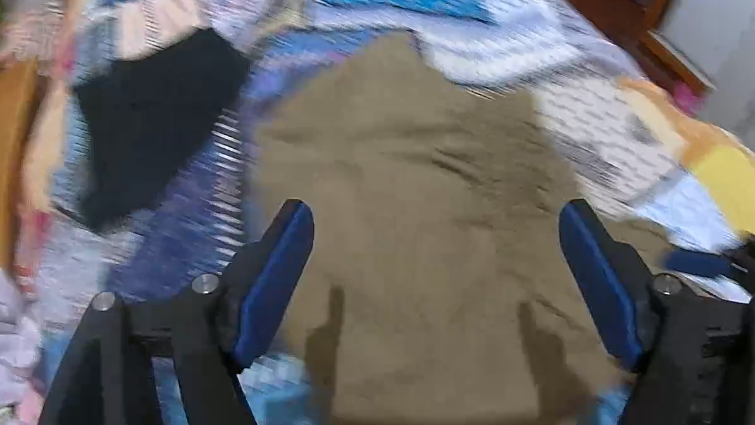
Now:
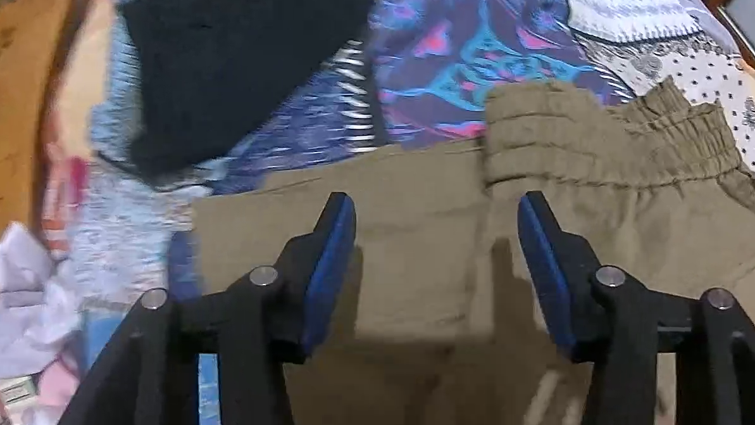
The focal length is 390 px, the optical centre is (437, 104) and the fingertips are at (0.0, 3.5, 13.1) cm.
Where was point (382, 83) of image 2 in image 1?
[249, 141]
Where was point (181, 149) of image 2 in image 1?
[117, 202]
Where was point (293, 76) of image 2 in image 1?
[196, 139]
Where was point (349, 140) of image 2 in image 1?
[226, 188]
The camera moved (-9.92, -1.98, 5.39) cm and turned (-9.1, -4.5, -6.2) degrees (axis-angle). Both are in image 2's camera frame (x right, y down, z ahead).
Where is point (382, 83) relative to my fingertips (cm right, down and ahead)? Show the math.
Match in image 1: (249, 141)
Lens distortion: too large to triangulate
Depth by eye ≈ 26.1 cm
Right of the camera = (x - centre x) * depth / focal length = (382 - 437) * 26.1 / 390 = -3.7 cm
Down from the camera = (y - centre y) * depth / focal length = (83 - 104) * 26.1 / 390 = -1.4 cm
Offset = (right, down, depth) - fingertips = (-3.7, -1.4, 26.1) - (0.0, 3.5, 13.1) = (-3.7, -4.9, 13.0) cm
Would the fingertips close on that exact spot? no
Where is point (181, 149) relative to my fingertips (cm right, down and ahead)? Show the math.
Match in image 1: (117, 202)
Lens distortion: too large to triangulate
Depth by eye ≈ 27.1 cm
Right of the camera ≈ -21.3 cm
Down from the camera ≈ 3.8 cm
Offset = (right, down, depth) - fingertips = (-21.3, 3.8, 27.1) - (0.0, 3.5, 13.1) = (-21.3, 0.3, 14.0) cm
Would the fingertips close on that exact spot? no
